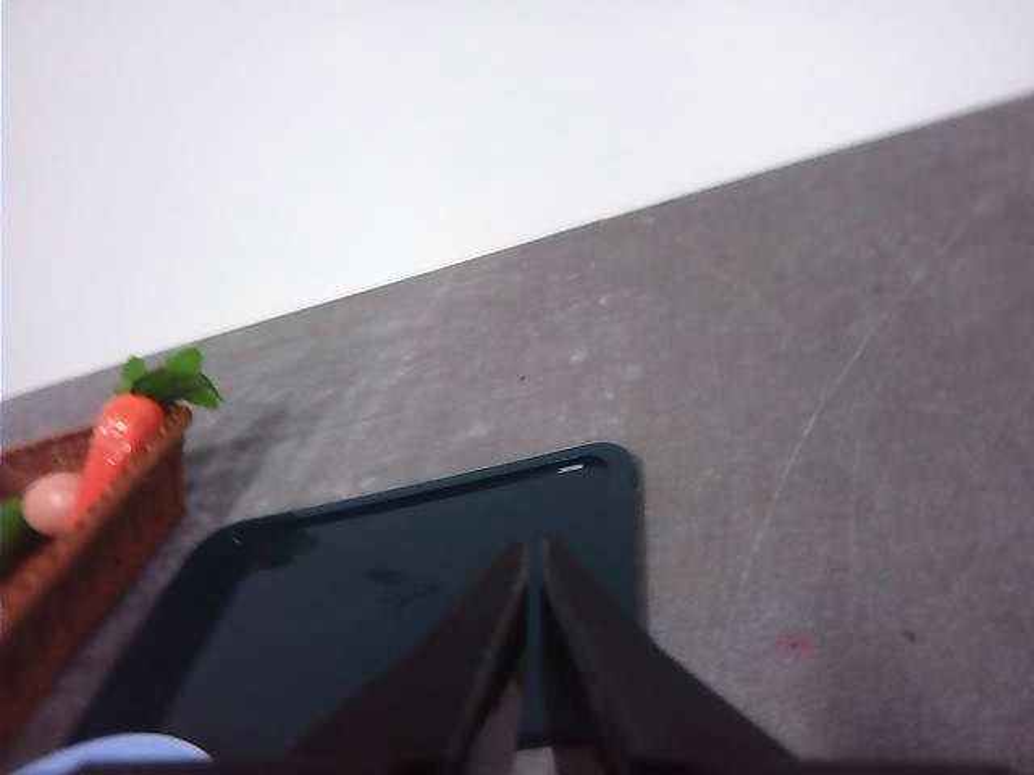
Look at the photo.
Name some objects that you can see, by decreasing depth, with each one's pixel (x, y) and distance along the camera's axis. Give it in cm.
- red toy carrot: [133, 417]; 45.5 cm
- brown basket: [63, 588]; 37.5 cm
- black plastic tray: [272, 624]; 35.9 cm

